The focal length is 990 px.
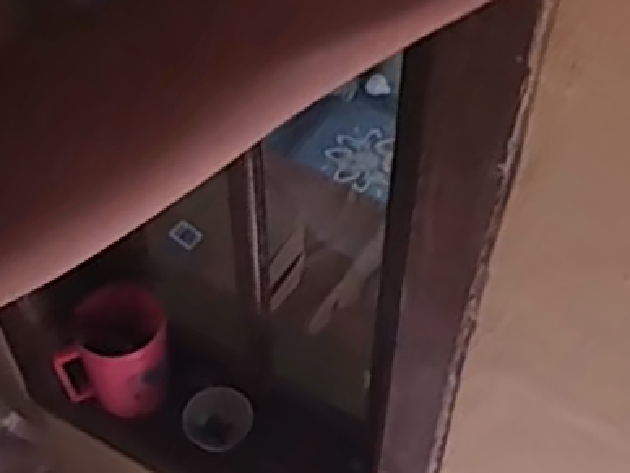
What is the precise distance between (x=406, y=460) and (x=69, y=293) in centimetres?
44.6

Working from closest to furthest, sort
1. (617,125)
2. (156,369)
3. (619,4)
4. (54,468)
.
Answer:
(619,4) < (617,125) < (156,369) < (54,468)

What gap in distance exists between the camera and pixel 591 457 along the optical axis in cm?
64.8

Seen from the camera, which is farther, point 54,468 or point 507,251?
point 54,468

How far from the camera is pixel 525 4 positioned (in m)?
0.425

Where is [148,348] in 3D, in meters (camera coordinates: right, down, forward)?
(-0.173, 0.117, 1.031)

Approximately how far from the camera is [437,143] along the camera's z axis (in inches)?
20.06

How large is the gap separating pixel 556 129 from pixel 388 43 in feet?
0.482

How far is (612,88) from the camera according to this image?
0.428 metres

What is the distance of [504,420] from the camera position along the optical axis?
26.29 inches

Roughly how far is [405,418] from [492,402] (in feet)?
0.333

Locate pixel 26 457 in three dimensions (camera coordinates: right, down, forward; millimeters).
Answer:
(-358, 274, 1227)

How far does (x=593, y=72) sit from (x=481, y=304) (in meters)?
0.197

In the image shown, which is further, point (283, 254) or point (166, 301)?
point (283, 254)

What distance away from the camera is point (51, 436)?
122.8 cm

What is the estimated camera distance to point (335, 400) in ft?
3.572

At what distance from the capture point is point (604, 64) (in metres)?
0.422

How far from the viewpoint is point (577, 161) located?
18.35 inches

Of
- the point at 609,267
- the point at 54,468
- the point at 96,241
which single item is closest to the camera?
the point at 96,241

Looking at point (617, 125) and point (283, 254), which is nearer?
point (617, 125)

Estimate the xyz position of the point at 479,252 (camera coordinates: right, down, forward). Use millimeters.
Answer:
(92, 9, 552)

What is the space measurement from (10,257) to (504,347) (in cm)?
36.0

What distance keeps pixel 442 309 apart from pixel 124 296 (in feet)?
1.744
